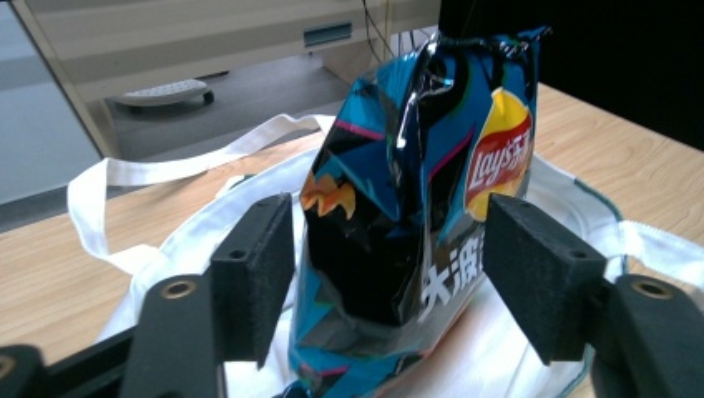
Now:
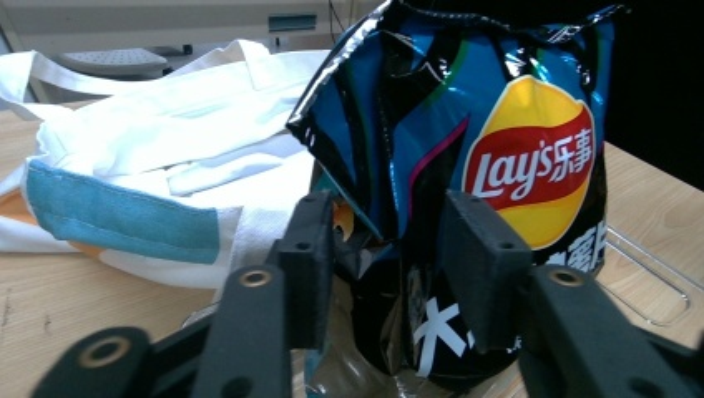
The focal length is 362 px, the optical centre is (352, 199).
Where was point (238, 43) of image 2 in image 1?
[312, 118]
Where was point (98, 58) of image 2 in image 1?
[144, 92]
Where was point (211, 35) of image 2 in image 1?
[248, 58]
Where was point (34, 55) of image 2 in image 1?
[107, 163]
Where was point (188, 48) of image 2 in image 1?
[225, 73]
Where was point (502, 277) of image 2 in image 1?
on the gripper
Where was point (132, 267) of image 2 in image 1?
out of view
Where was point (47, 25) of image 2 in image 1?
[98, 72]
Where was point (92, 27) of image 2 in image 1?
[137, 67]
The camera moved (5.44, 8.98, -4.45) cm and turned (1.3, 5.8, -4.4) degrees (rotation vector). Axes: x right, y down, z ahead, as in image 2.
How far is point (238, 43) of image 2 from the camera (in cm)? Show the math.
Match in image 1: (312, 118)
Lens distortion: small
Corrected for the turn = (312, 118) rotated by (-1.3, -5.8, 4.4) degrees = (281, 121)
Parallax in y = 121 − 43 = 78 px
Pixels from centre = 121 − 199 = -78 px
Depth = (focal length × move down − pixels from centre × move ahead) ÷ parallax = (362 × 8.98 − (-78) × (-4.45)) ÷ 78 = (3250.76 − 347.1) ÷ 78 = 2903.66 ÷ 78 = 37.2 cm
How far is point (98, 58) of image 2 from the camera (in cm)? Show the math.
Match in image 1: (144, 92)
Lens distortion: small
Corrected for the turn = (144, 92) rotated by (-1.3, -5.8, 4.4) degrees = (103, 76)
Parallax in y = 76 − 58 = 18 px
Pixels from centre = 76 − 199 = -123 px
Depth = (focal length × move down − pixels from centre × move ahead) ÷ parallax = (362 × 8.98 − (-123) × (-4.45)) ÷ 18 = (3250.76 − 547.35) ÷ 18 = 2703.41 ÷ 18 = 150.2 cm
